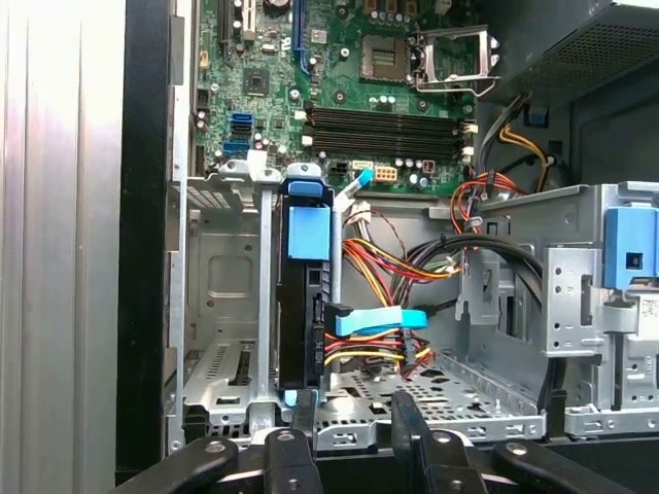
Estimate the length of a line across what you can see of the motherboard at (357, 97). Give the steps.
Physical size ≈ 24.6 cm
Edge pixels: (195, 96), (473, 98)
Size in the image = √((473 - 195)² + (98 - 96)²) = 278 px
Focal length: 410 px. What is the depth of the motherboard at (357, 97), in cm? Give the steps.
Depth = focal length × physical size / size in the image = 410 × 24.6 / 278 = 36.3 cm
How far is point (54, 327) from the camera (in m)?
0.336
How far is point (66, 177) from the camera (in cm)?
33.7
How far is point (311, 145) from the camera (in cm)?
34.7
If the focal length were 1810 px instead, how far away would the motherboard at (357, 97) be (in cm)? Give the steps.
Depth = focal length × physical size / size in the image = 1810 × 24.6 / 278 = 160.2 cm
